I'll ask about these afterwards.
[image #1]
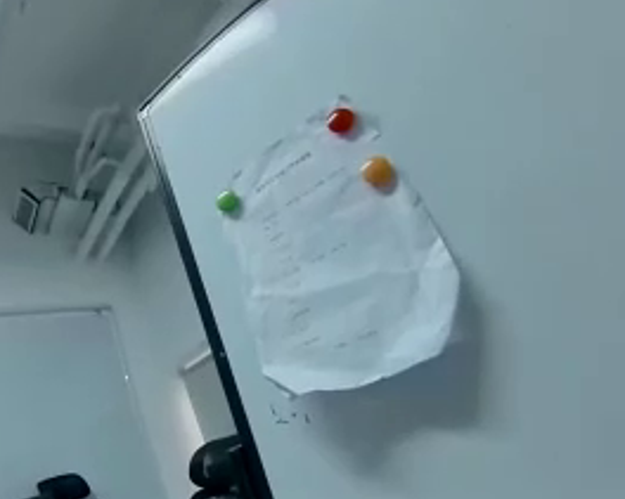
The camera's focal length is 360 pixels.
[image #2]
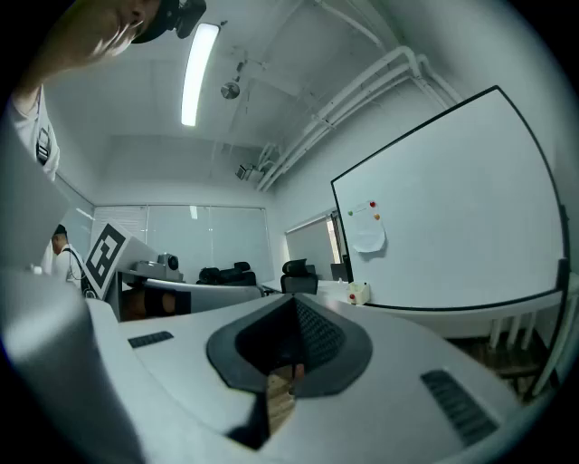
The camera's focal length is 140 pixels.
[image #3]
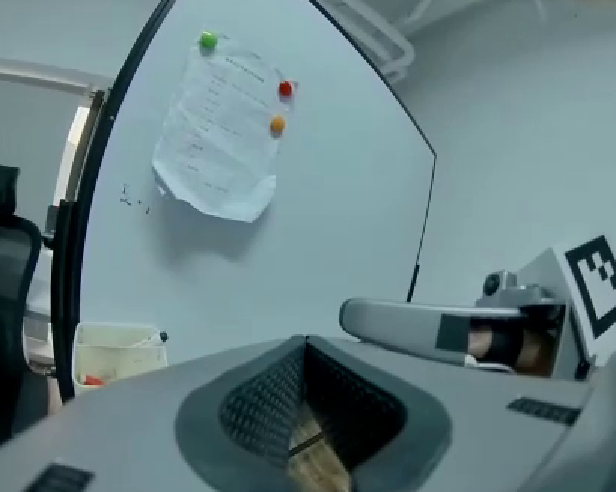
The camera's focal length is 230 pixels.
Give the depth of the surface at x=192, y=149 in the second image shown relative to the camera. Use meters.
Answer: 2.22 m, roughly.
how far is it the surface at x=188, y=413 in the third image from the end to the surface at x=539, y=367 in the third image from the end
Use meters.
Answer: Around 2.19 m.
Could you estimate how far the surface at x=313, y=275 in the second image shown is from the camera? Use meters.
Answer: Looks like 1.32 m.
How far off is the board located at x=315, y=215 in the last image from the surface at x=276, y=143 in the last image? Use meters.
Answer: 0.18 m
